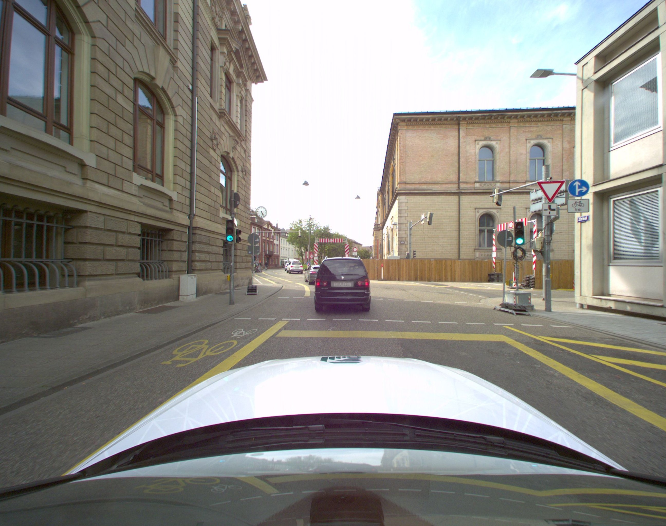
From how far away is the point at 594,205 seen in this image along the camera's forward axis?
8371mm

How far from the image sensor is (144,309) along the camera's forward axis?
305 inches

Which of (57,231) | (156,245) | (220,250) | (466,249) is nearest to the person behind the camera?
(57,231)

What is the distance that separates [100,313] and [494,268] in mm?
25823

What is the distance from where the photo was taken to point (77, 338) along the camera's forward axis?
4.89 meters

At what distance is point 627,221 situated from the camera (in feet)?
25.2

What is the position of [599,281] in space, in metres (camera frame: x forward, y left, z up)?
(8.37, -8.77, -0.67)

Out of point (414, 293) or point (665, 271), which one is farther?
point (414, 293)

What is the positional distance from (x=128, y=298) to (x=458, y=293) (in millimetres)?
14527

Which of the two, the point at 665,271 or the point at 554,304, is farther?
the point at 554,304

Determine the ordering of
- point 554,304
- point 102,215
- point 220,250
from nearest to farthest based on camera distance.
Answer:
point 102,215
point 554,304
point 220,250

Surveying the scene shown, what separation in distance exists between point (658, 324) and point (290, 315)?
31.1ft

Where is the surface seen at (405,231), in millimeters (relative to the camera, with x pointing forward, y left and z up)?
(28037, -7578, 3394)

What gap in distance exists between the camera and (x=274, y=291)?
13638 mm

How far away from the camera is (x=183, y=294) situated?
952 cm

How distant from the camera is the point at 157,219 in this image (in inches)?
330

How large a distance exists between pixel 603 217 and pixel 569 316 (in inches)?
146

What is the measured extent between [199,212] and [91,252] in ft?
16.6

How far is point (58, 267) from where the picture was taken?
592cm

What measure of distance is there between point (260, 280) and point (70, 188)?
56.8ft

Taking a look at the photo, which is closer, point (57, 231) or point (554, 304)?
point (57, 231)

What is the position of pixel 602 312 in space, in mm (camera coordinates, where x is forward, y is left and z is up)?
(7933, -8416, -1595)

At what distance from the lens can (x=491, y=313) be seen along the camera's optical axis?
26.1ft
